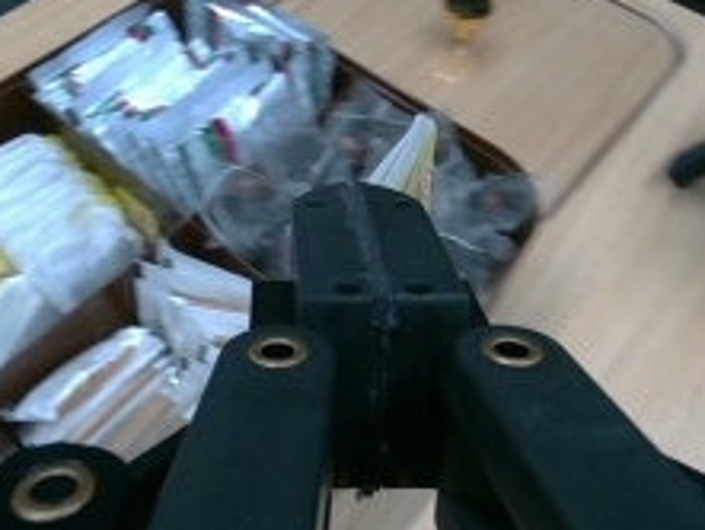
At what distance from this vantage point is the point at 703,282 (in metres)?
0.388

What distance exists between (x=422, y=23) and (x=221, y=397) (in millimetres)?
458

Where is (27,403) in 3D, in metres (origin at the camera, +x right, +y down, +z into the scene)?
(-0.129, 0.055, 0.265)

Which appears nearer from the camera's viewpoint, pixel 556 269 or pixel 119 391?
pixel 119 391

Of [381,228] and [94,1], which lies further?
[94,1]

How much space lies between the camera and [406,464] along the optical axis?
0.094 meters

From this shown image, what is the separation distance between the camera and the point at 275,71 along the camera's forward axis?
14.17 inches

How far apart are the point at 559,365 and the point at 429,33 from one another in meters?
0.439

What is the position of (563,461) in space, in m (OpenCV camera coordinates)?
(0.019, 0.017, 0.063)

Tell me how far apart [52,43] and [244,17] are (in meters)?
0.166

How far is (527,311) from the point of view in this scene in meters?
0.367

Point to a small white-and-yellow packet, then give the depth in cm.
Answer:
(409,158), 19.4 cm

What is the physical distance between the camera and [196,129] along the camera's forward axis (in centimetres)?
33.7

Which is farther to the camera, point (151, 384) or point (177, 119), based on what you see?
point (177, 119)

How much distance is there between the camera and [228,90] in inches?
13.60

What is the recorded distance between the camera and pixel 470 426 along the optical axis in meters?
0.077

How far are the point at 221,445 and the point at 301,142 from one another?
28.6 cm

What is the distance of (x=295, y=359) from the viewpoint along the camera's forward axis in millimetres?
79
